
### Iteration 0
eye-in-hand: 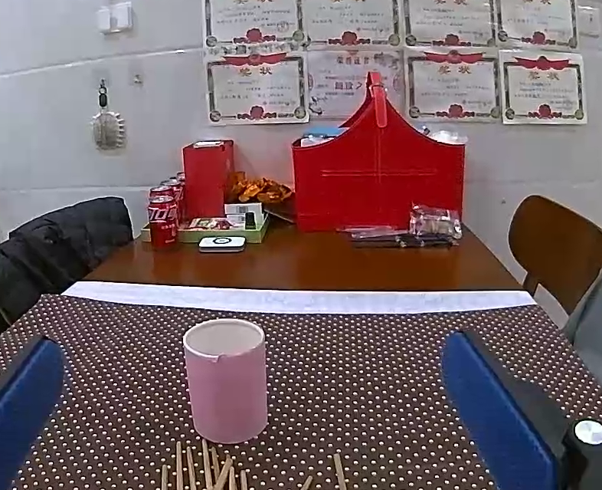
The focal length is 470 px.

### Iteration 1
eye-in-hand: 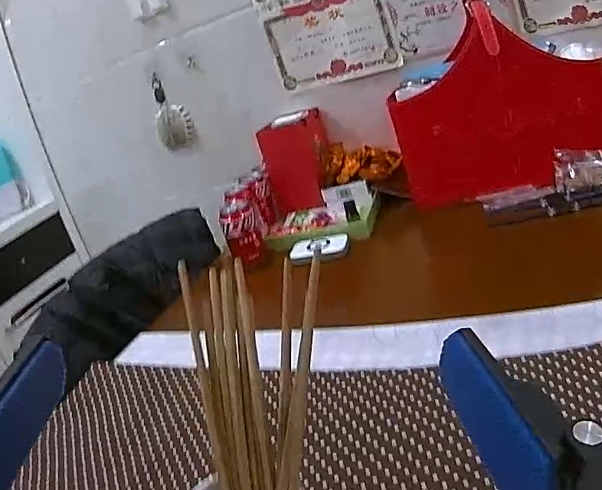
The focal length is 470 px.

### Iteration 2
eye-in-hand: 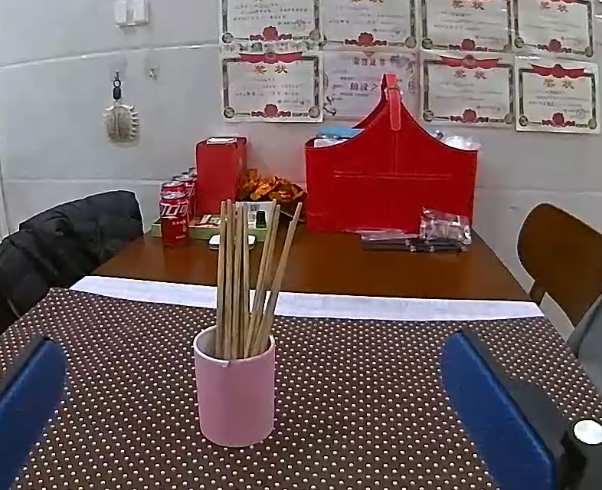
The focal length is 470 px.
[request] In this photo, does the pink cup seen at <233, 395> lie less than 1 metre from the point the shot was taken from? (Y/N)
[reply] Y
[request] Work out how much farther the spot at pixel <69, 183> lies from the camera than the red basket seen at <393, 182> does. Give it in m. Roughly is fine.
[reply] Looks like 0.30 metres.
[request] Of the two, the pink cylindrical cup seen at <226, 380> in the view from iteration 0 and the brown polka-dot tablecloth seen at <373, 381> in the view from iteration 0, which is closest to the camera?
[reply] The pink cylindrical cup sits closer.
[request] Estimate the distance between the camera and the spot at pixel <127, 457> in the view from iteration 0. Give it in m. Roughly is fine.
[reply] Estimated at 0.42 metres.
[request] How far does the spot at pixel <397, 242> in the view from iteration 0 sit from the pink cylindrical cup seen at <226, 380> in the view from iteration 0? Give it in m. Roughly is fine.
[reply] Best guess: 0.68 metres.
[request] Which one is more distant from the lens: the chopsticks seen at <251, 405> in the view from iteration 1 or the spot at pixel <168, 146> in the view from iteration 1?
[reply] Probably the spot at pixel <168, 146> in the view from iteration 1.
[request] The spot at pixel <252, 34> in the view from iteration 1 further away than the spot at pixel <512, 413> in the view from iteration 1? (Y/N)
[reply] Y
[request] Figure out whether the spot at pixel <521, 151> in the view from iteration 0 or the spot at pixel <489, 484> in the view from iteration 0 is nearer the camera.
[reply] The spot at pixel <489, 484> in the view from iteration 0 is closest.
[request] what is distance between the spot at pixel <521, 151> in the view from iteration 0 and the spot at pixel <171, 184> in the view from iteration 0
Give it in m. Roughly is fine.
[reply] About 0.96 metres apart.
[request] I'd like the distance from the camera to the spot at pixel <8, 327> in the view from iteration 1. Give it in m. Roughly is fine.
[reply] 1.13 metres or so.
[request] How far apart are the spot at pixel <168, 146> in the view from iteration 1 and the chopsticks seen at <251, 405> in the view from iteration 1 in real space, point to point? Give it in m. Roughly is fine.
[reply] I'd say 1.00 metres.
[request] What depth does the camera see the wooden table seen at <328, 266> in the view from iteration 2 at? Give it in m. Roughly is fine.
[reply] Estimated at 0.92 metres.
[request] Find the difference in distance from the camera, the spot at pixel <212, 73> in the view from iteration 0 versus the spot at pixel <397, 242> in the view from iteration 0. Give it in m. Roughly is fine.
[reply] I'd say 0.18 metres.
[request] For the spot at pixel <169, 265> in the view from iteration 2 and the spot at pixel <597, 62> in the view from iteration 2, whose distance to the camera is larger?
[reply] The spot at pixel <597, 62> in the view from iteration 2 lies farther out.
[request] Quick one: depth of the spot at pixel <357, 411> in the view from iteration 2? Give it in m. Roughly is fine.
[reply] The depth is 0.51 metres.
